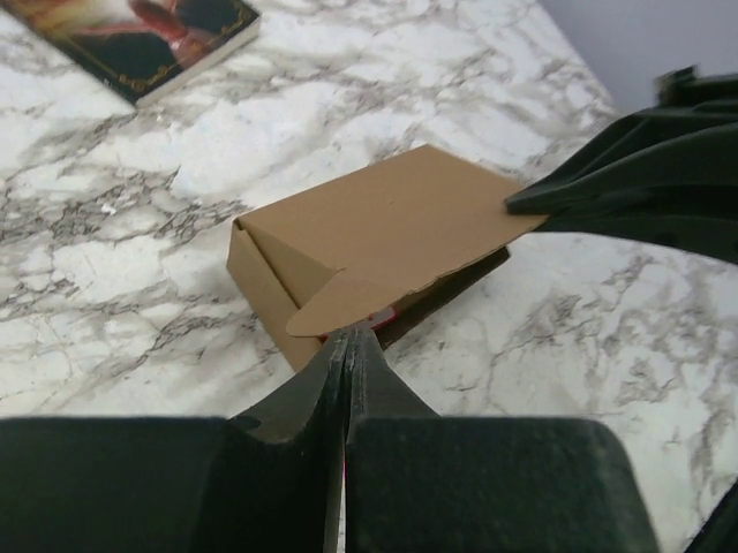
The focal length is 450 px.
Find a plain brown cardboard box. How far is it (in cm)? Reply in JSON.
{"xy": [383, 242], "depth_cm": 22.9}
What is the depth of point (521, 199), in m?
0.243
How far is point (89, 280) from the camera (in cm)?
26.6
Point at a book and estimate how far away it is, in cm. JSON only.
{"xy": [142, 46], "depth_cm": 34.0}
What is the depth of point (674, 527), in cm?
35.5
